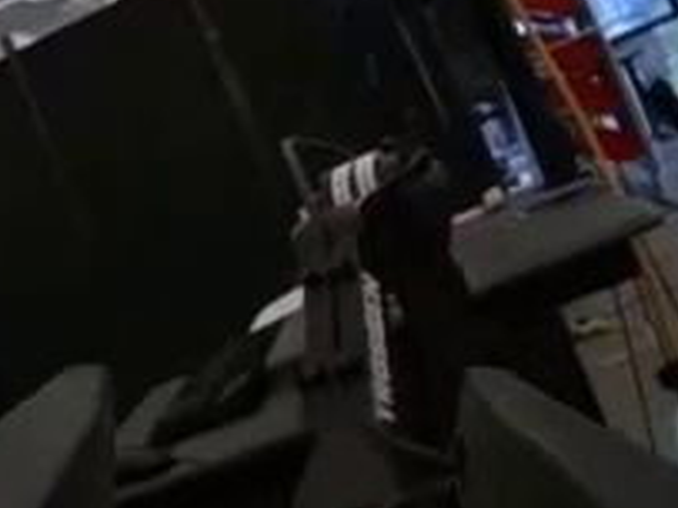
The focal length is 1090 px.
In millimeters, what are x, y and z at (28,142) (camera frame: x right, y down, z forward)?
(-837, -301, 2836)

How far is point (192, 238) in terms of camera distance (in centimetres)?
272.8

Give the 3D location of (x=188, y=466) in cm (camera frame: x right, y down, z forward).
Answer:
(-18.1, 25.2, 128.7)

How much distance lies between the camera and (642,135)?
542.6 centimetres

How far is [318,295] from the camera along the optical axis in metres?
0.631

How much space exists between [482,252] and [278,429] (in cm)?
34.8

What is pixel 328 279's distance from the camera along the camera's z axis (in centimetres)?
63.4

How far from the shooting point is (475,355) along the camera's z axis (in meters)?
0.729

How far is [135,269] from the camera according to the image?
275.6 centimetres

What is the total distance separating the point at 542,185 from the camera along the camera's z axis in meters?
1.694

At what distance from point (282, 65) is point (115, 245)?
627 mm

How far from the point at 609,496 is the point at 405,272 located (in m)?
0.613

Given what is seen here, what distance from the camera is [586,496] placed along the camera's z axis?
0.081 m

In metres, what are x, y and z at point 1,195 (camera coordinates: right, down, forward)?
(-0.914, -0.158, 2.845)

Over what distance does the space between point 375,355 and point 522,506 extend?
1.701 ft

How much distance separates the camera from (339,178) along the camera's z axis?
70.5 centimetres
